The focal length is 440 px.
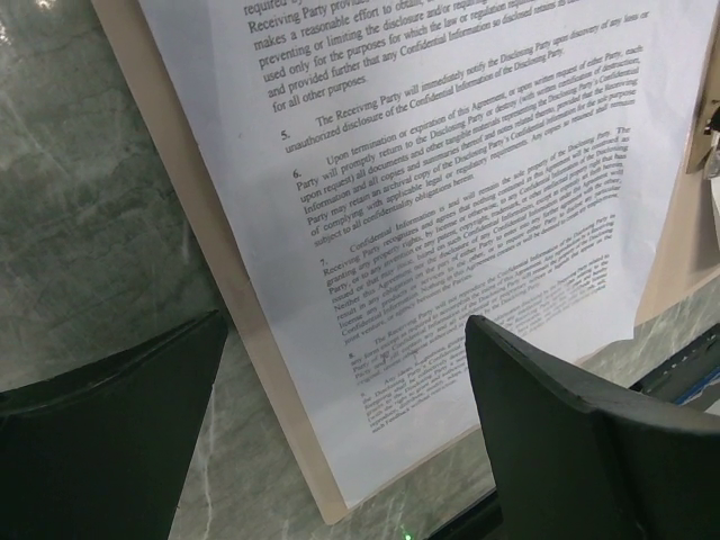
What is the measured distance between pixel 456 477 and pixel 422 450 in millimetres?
50

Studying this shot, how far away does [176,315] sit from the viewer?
0.14 metres

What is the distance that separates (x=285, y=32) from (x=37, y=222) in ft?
0.28

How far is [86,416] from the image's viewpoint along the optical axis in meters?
0.08

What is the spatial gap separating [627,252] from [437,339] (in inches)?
5.43

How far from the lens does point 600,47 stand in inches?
7.21

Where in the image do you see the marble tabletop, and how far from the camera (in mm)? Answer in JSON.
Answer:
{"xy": [90, 225], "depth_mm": 123}

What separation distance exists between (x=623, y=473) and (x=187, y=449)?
0.349ft

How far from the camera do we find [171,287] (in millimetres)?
141

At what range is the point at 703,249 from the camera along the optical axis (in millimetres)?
304

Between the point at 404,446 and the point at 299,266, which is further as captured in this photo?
the point at 404,446

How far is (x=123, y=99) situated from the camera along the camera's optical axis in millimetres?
114

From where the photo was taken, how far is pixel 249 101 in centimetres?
12.9

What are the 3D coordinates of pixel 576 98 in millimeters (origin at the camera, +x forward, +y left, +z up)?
(189, -94, 75)

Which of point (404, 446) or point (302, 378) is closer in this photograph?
point (302, 378)

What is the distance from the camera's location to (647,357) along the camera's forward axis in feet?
1.11

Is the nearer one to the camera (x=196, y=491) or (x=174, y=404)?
(x=174, y=404)

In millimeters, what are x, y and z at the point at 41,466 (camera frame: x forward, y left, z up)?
(67, 49, -30)
